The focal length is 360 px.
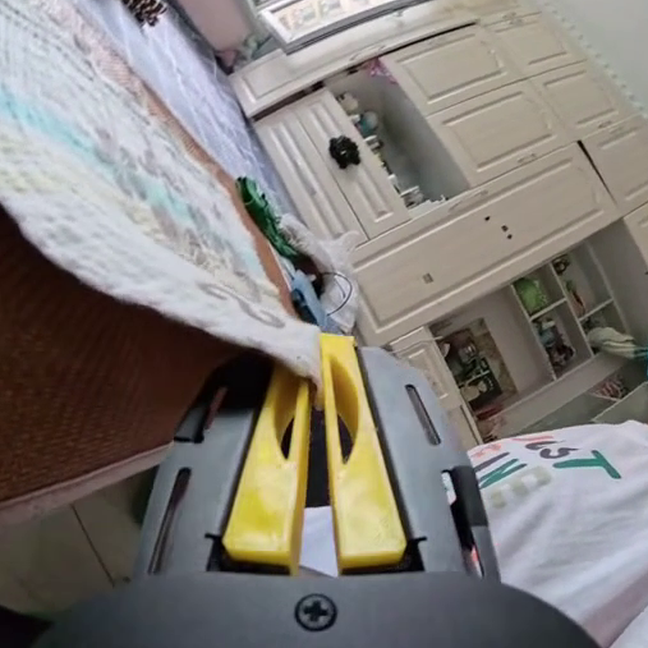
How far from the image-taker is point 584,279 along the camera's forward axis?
10.257 ft

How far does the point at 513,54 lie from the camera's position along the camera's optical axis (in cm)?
255.6

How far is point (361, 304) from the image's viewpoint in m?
2.600

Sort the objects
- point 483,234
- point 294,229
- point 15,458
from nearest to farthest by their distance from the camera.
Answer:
point 15,458, point 294,229, point 483,234

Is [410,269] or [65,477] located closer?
[65,477]

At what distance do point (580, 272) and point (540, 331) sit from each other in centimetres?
78.9

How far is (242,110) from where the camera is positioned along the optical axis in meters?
2.859

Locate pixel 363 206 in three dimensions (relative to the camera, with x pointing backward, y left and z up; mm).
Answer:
(-2684, -305, 905)

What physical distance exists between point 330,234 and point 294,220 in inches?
26.68

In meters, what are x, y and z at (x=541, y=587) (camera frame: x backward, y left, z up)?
(-0.287, -0.240, -0.286)

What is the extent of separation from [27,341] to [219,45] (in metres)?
3.898

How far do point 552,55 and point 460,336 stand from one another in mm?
2996

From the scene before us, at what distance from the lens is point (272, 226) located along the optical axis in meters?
1.757

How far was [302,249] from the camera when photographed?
6.516 ft

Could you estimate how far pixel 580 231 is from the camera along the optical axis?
7.928ft

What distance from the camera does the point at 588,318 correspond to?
306.5 cm

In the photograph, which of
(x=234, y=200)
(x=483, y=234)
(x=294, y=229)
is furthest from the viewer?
(x=483, y=234)

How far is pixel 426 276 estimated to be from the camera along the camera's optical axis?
8.452 ft

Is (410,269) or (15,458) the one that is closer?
(15,458)

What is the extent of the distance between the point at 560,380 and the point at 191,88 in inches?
145.62

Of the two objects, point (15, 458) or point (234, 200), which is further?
point (234, 200)

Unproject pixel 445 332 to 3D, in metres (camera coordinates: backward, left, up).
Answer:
(-3.321, -1.158, -0.082)

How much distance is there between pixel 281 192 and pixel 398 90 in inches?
54.86
